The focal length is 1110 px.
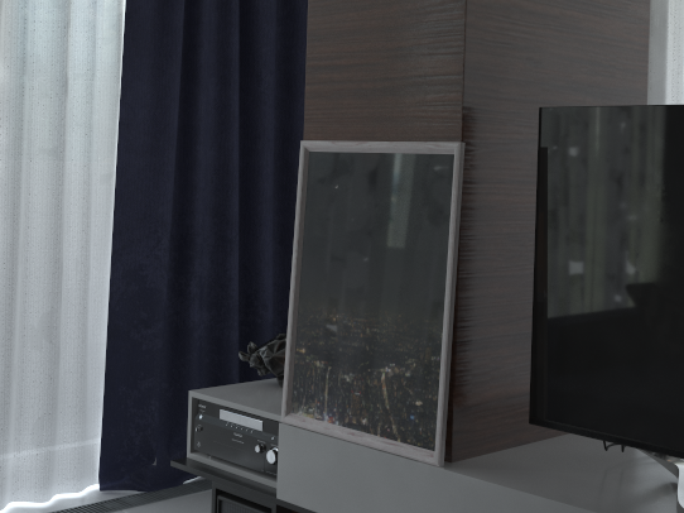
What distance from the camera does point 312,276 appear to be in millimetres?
2757

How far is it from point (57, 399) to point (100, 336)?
0.27m

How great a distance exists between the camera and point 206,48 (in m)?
3.99

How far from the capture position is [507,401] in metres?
2.65

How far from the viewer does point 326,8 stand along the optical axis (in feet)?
8.94

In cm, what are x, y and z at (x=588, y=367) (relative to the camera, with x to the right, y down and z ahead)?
(52, 23, 243)

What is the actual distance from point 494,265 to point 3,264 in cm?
172

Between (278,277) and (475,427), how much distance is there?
1972mm

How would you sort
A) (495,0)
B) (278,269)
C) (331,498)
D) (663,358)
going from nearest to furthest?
1. (663,358)
2. (495,0)
3. (331,498)
4. (278,269)

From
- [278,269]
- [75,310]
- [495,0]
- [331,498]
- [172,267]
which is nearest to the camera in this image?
[495,0]

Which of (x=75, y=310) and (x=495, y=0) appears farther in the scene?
(x=75, y=310)

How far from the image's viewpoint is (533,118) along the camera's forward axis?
2641 mm

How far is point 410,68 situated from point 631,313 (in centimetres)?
72

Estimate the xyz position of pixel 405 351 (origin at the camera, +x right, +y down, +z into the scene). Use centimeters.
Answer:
(14, 21, 255)

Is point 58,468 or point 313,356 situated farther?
point 58,468

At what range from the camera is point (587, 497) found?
230 centimetres

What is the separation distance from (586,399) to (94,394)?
1.99 metres

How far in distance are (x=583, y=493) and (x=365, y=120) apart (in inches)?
37.7

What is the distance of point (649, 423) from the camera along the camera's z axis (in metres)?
2.35

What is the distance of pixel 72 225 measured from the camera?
12.2 ft

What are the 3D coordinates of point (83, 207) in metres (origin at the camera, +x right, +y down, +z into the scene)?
(-0.87, -0.16, 3.72)

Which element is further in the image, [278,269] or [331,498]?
[278,269]

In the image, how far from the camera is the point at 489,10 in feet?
8.16
